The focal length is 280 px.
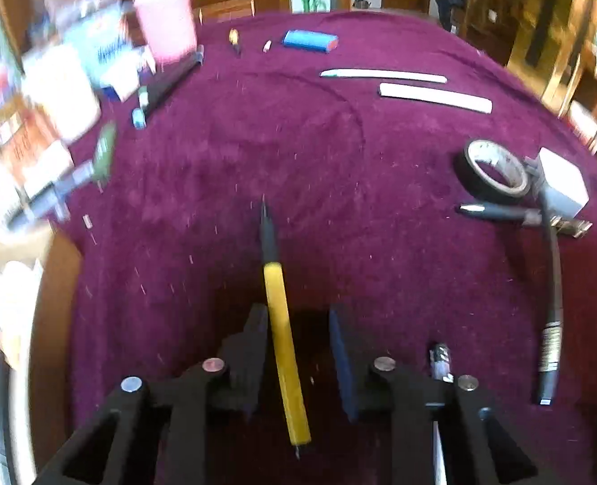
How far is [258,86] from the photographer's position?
0.804ft

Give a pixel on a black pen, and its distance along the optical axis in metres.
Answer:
[498, 211], 0.144 metres

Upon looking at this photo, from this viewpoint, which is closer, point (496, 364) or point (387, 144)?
point (496, 364)

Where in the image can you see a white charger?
[563,188]

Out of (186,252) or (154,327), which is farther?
(186,252)

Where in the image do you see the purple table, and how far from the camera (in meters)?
(301,138), 0.196 meters

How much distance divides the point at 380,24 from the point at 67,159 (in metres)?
0.53

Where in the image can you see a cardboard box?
[54,296]

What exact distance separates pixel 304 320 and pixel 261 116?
17.0 cm

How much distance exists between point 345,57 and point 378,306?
0.30 metres

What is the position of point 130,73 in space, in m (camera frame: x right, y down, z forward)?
(-0.225, -0.225, 0.267)

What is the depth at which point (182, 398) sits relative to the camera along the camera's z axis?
61 millimetres

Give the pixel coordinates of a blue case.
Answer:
(310, 41)

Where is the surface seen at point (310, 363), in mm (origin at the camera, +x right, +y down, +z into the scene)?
(5, 54, 117)

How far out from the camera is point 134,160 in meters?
0.20

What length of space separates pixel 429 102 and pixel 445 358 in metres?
0.23

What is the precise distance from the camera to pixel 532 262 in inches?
5.21

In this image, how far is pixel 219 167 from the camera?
183mm

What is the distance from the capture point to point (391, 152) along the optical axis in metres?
0.18

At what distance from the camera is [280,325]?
0.11m

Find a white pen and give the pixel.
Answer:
[384, 74]

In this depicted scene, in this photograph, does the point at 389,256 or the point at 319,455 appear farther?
the point at 389,256

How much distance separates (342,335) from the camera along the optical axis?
0.305 ft
